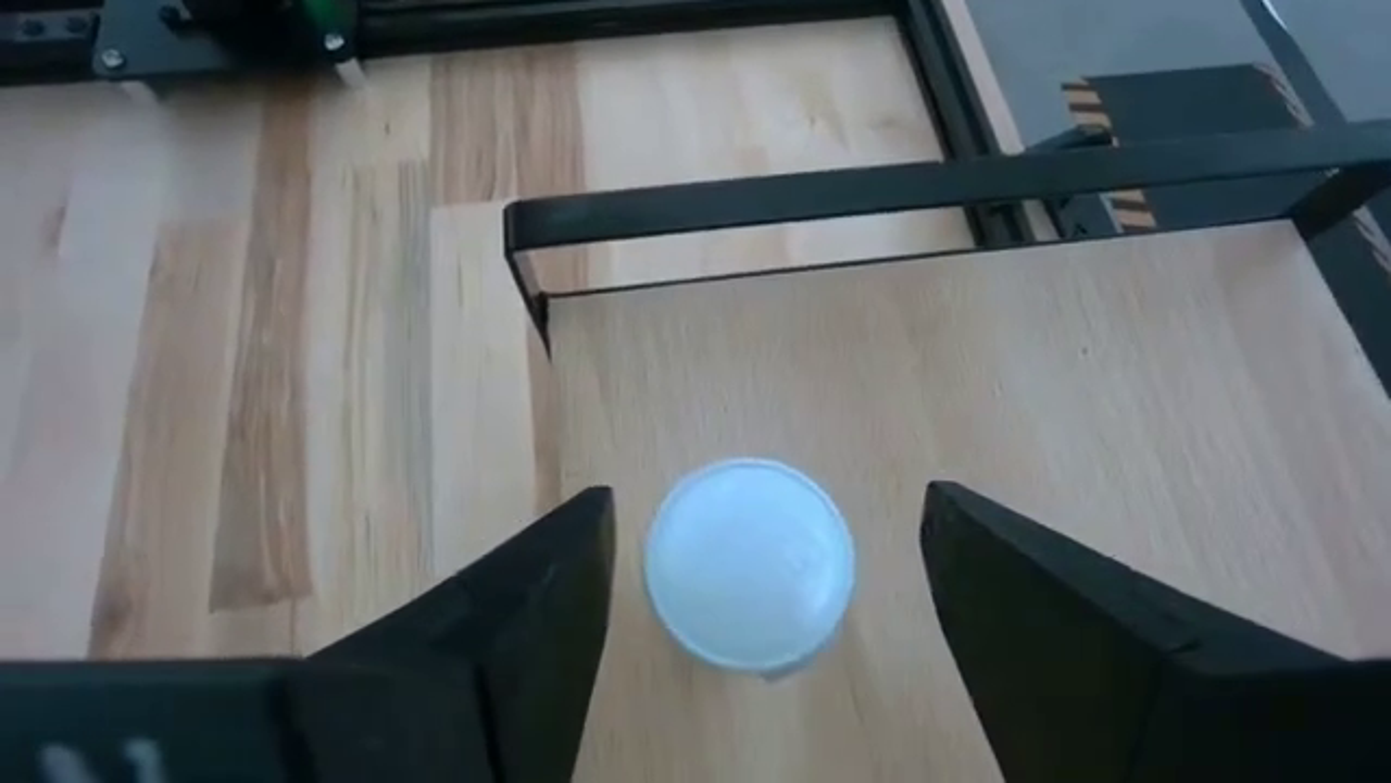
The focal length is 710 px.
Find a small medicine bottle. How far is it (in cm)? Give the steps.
Location: (750, 562)
Opposite edges: (749, 457), (749, 670)
Size in pixels = 670 − 457 = 213 px
Real size ≈ 2.6 cm
Distance from the camera = focal length × real size ÷ size in pixels = 710 × 2.6 ÷ 213 = 8.7 cm
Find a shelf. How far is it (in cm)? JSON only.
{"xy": [1087, 392], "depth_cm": 16.3}
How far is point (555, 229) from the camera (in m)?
0.140
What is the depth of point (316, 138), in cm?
36.5
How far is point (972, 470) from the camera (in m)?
0.155
